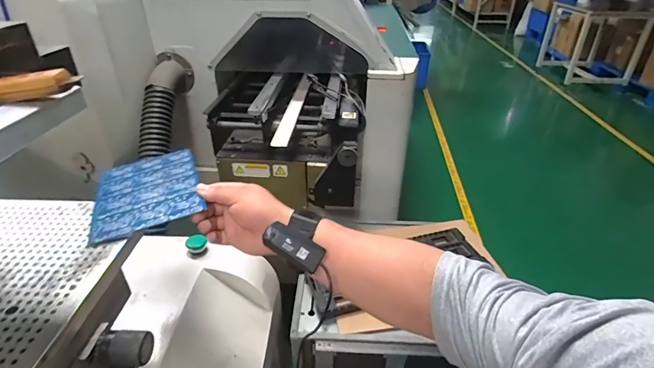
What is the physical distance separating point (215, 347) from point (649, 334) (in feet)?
1.796

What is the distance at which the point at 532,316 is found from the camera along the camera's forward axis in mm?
322

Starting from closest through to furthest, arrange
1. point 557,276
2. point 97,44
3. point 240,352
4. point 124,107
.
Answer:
point 240,352
point 97,44
point 124,107
point 557,276

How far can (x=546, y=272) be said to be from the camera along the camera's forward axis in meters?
2.291

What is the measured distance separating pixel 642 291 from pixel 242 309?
8.040ft

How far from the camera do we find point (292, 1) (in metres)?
0.952

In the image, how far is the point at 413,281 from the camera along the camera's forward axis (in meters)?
0.423

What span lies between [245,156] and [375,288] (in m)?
0.660

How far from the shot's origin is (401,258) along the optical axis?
0.435 metres

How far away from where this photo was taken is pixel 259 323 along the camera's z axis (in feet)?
2.219

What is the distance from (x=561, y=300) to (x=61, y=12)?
99.7 centimetres

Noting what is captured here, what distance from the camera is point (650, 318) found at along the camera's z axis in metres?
0.263

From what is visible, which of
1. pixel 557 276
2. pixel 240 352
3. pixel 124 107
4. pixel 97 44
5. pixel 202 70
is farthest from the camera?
pixel 557 276

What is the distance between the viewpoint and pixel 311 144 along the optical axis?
1043mm

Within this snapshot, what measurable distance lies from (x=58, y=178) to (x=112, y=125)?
18.8 cm

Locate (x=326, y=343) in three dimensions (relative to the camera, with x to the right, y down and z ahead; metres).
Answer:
(-0.001, 0.341, 0.792)

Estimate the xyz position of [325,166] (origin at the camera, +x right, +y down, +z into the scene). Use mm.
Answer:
(-4, -46, 974)

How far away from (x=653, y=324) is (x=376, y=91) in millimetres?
870

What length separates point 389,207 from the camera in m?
1.225

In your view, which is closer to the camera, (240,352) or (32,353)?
(32,353)

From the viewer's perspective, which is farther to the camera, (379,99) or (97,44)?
(379,99)

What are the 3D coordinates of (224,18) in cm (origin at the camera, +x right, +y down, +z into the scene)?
(-27.3, -44.3, 99.1)

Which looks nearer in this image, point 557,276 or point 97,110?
point 97,110
